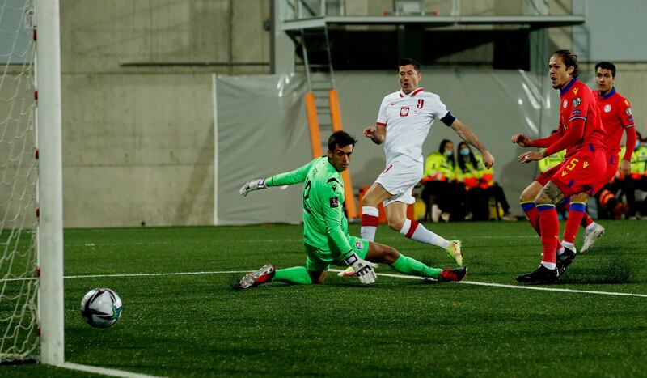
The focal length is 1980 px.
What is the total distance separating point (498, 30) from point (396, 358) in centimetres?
3293

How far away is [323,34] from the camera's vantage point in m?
40.6

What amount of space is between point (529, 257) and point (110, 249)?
673cm

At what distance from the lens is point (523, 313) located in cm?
1224

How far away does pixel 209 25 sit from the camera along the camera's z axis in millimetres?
41562

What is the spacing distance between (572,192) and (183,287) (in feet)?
10.8

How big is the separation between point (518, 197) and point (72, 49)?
380 inches

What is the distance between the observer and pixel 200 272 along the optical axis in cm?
1881

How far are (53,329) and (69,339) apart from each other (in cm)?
155

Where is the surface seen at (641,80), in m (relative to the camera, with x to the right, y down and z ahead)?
(6.79, -2.31, 42.28)

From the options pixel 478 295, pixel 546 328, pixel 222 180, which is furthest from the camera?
pixel 222 180

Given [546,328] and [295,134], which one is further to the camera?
[295,134]

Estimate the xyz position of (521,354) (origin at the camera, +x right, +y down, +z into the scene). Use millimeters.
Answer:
(941, 785, 9430)

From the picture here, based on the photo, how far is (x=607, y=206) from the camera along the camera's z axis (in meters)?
38.4

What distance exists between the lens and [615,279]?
15836 mm

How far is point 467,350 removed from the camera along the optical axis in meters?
9.63

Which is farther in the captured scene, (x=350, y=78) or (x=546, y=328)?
(x=350, y=78)

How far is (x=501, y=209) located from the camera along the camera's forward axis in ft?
130

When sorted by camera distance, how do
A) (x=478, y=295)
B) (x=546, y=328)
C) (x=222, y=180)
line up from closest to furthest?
(x=546, y=328) < (x=478, y=295) < (x=222, y=180)

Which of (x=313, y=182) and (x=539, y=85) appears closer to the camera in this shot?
(x=313, y=182)

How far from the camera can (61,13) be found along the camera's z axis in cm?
4062

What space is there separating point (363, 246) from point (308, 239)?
0.62 metres

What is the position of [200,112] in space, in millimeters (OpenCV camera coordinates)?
(-2559, -1577, 41094)
